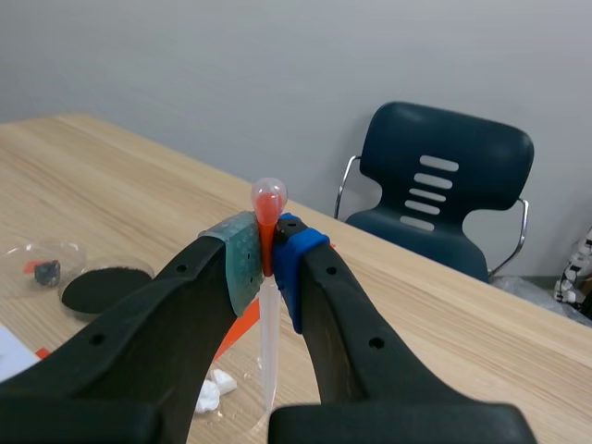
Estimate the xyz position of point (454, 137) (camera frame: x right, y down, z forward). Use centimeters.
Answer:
(42.1, -22.8, 99.1)

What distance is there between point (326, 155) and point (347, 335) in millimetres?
1116

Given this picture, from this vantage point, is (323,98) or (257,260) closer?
(257,260)

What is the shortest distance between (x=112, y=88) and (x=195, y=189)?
669 millimetres

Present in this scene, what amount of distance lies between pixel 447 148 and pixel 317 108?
0.388m

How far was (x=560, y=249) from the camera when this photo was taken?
1.380 meters

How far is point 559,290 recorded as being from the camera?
1.476m

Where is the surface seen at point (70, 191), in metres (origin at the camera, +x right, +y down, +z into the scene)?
(-0.336, -0.041, 0.520)

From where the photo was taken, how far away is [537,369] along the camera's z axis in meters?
0.367

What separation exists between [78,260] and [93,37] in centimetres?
82.6

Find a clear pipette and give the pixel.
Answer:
(269, 351)

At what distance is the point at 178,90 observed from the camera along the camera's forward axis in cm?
103.9

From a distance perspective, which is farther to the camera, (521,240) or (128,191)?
(521,240)

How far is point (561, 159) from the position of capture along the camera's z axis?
1.170m

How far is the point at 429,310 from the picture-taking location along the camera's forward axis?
418 millimetres

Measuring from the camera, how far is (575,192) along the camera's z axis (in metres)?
1.240

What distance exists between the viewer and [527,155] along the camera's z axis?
3.046ft

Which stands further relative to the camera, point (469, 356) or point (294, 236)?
point (469, 356)
